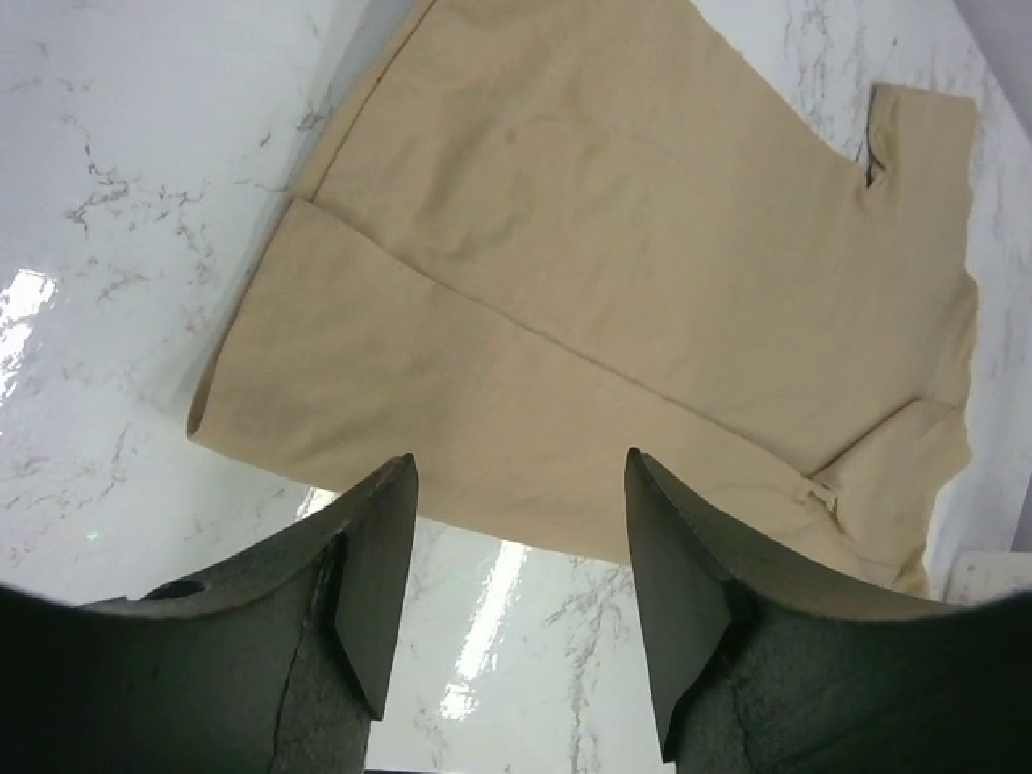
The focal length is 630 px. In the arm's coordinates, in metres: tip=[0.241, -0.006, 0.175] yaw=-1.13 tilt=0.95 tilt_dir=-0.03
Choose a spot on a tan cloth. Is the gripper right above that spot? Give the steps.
Tan cloth: at (565, 245)
Going straight down, the gripper lands at: (326, 411)
Offset right in the picture ≈ 0.134 m
Offset up in the picture ≈ 0.086 m
Picture right, in the arm's axes = (cos(yaw), sin(yaw)) = (cos(-1.13), sin(-1.13)) = (0.427, -0.904)
Picture up, in the arm's axes = (-sin(yaw), cos(yaw)) = (0.904, 0.427)
Move = offset right × picture right + offset up × picture up = 0.134 × (0.427, -0.904) + 0.086 × (0.904, 0.427) = (0.135, -0.084) m
New position = tip + move = (0.241, -0.006) + (0.135, -0.084) = (0.376, -0.090) m
Length of the move = √(0.135² + (-0.084)²) = 0.159 m
Lined up (within 0.02 m)? 0.159 ≥ 0.02, so no
